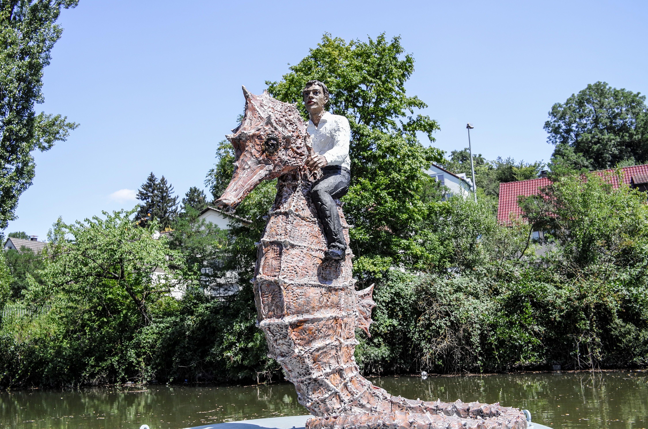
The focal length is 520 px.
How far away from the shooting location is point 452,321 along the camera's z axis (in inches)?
569

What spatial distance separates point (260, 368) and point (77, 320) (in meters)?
6.37

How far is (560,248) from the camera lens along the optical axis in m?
16.0

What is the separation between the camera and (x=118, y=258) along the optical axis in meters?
15.2

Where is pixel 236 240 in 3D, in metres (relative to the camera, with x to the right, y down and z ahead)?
(-2.62, 0.77, 15.64)

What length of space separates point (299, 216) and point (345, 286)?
2.59 feet

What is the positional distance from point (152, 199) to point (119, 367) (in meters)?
30.1

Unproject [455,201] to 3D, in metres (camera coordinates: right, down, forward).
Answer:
(4.61, -0.44, 18.39)

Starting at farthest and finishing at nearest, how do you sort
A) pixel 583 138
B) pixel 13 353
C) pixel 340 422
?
pixel 583 138
pixel 13 353
pixel 340 422

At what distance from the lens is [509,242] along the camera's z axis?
17.5m

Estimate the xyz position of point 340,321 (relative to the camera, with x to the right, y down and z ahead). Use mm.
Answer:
(154, 989, 4852)

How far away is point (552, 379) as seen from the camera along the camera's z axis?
12930mm

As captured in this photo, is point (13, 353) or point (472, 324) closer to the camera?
point (472, 324)

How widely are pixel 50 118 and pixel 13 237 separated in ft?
126

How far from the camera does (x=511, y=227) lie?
18.8 m

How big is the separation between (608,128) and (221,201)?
136 ft

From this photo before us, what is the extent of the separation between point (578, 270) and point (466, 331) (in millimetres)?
3652

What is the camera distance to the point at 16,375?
1692cm

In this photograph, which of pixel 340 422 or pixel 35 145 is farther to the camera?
pixel 35 145

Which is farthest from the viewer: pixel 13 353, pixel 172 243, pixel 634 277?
pixel 172 243

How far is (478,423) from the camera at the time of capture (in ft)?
14.1

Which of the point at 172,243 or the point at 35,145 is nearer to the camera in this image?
the point at 35,145

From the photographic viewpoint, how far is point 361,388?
16.1 feet
